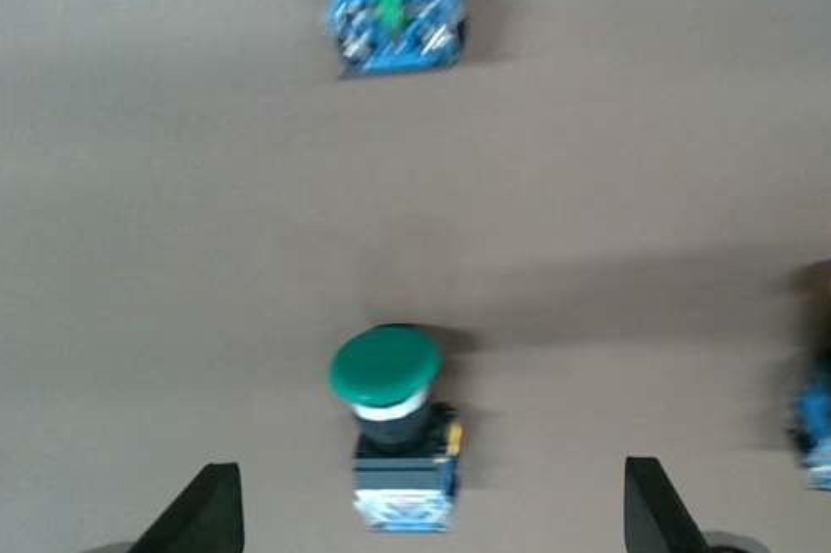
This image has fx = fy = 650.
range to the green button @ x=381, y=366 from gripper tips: 7.0 cm
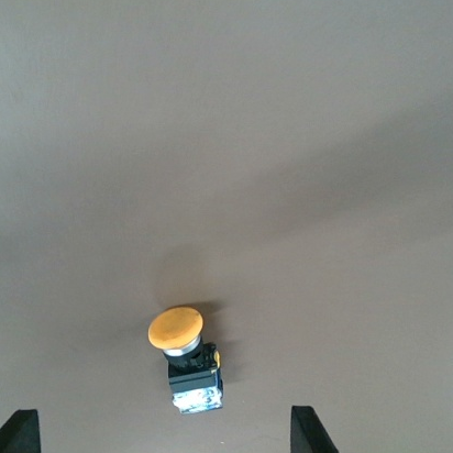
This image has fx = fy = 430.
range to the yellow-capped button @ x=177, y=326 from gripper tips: 12.6 cm
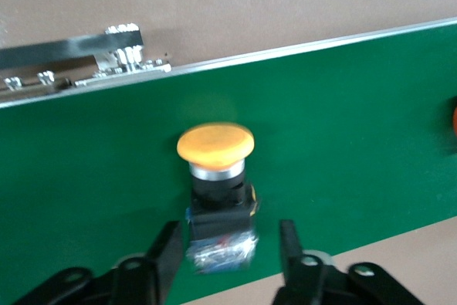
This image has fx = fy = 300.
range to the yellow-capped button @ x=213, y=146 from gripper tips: 5.2 cm
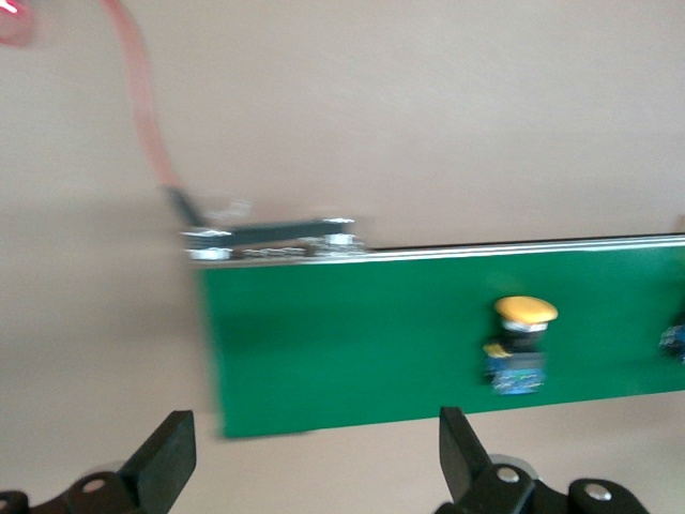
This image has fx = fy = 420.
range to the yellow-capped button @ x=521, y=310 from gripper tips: 23.5 cm
